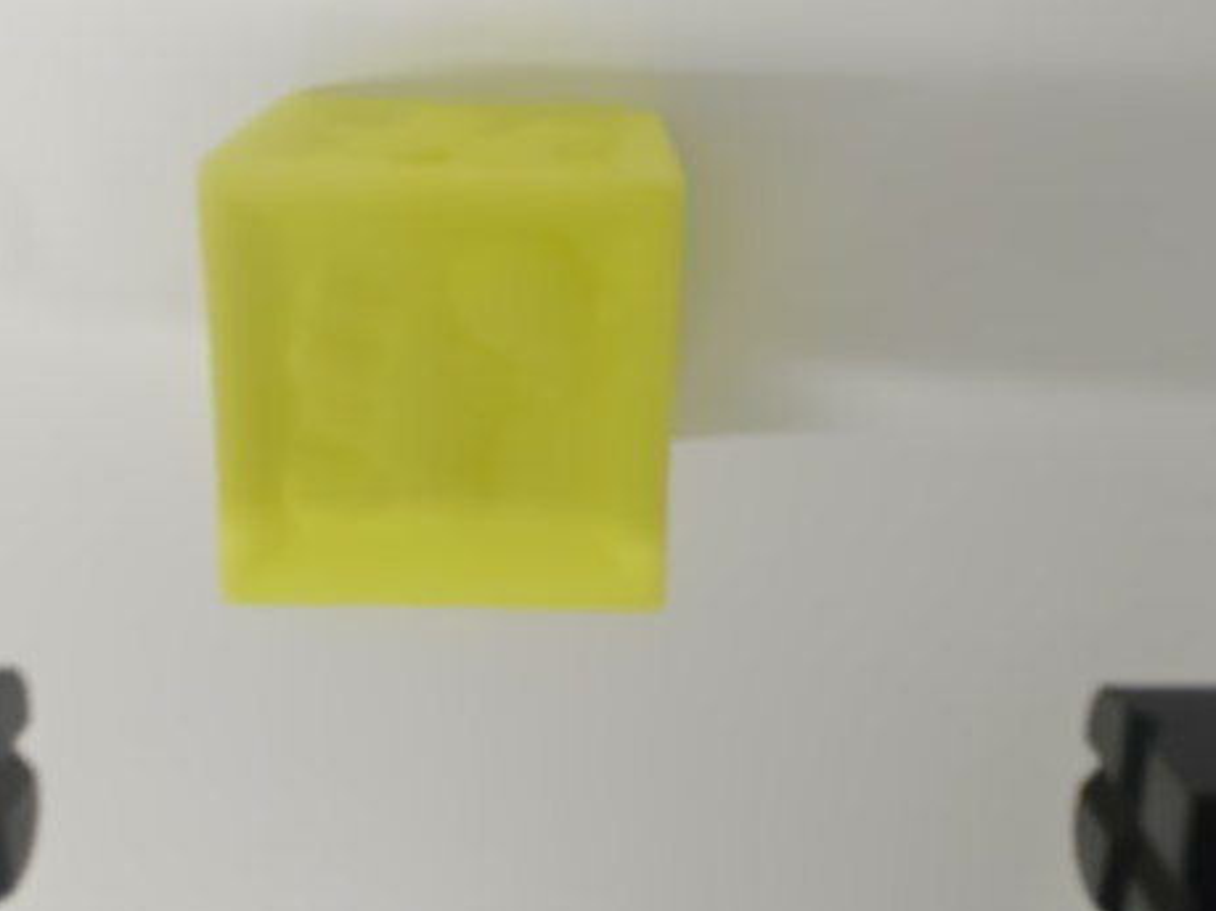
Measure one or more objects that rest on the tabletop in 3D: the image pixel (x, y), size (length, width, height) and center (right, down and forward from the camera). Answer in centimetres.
yellow cube: [443, 335]; [5.4, 5.1, 5.2]; [-1.9, -1.7, 17.3] cm

